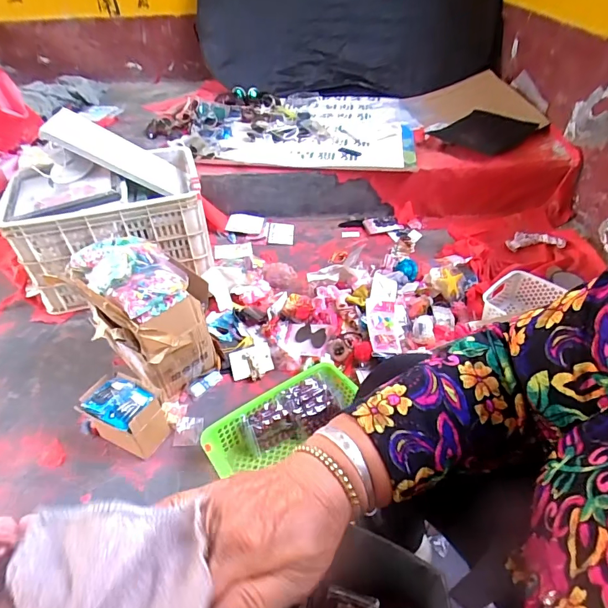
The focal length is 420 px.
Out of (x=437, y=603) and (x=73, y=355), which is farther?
(x=73, y=355)

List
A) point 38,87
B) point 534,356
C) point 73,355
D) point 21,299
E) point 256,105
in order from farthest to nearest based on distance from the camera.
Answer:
1. point 38,87
2. point 256,105
3. point 21,299
4. point 73,355
5. point 534,356

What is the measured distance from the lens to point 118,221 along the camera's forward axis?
1110mm

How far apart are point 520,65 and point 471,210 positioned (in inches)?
31.93

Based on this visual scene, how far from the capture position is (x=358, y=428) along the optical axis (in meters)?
0.294

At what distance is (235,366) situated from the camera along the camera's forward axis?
1.073m

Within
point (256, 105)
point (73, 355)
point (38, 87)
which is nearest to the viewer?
point (73, 355)

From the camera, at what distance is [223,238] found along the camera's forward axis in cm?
154.6

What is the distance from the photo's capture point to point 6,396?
1014 millimetres

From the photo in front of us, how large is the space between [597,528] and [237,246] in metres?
1.375

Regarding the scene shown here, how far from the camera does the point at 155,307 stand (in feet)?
2.749

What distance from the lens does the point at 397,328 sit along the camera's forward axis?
1044 mm

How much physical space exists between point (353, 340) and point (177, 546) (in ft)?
2.718

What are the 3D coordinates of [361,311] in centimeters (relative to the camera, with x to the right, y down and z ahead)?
(14.8, 1.9, 106.0)

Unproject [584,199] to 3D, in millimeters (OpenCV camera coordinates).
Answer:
(977, -366, 1448)

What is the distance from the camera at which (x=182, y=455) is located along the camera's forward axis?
34.27 inches

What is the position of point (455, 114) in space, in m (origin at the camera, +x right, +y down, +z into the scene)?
(0.688, -0.862, 1.889)

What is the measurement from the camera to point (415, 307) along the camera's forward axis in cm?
111.5

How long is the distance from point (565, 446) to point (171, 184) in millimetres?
1338

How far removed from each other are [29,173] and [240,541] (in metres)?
1.359

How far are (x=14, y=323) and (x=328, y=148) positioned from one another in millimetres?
1233

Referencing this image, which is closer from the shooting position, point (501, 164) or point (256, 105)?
point (501, 164)

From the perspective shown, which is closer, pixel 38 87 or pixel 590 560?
pixel 590 560
